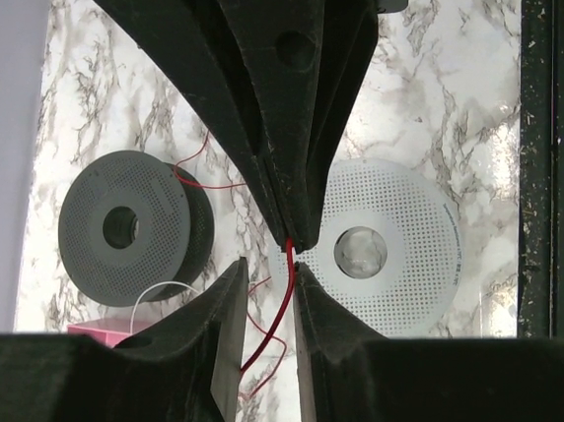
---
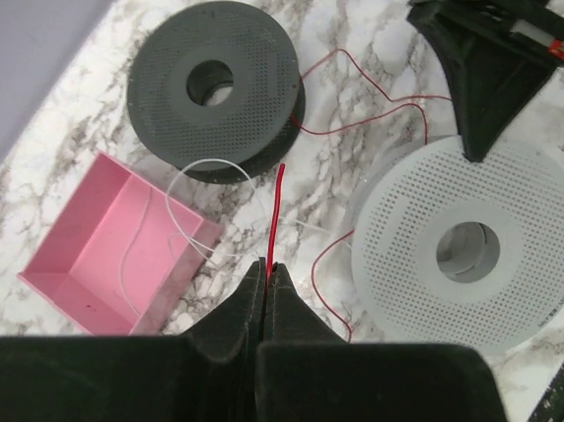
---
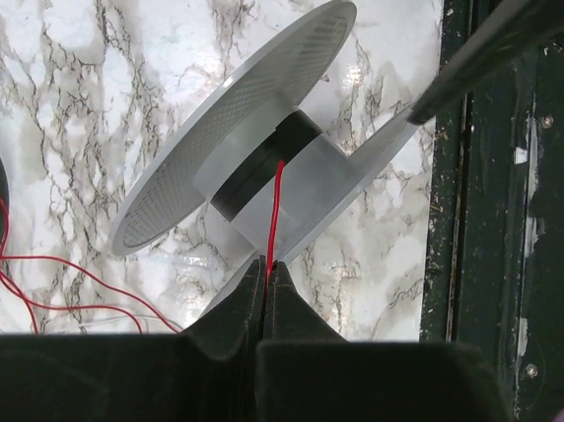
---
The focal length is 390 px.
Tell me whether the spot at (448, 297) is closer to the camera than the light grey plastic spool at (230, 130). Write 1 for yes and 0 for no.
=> 0
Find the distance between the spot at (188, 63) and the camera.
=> 34.5cm
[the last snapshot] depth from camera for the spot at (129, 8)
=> 34.3cm
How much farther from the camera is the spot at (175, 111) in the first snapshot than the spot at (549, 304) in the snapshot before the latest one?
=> 23.9cm
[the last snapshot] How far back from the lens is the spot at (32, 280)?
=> 32.2cm
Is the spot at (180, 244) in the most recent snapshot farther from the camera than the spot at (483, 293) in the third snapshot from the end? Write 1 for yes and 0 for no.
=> 0
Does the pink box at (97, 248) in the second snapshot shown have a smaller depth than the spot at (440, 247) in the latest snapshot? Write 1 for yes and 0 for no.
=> 0
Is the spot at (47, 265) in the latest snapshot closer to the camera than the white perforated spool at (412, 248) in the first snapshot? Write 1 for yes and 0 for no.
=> 1
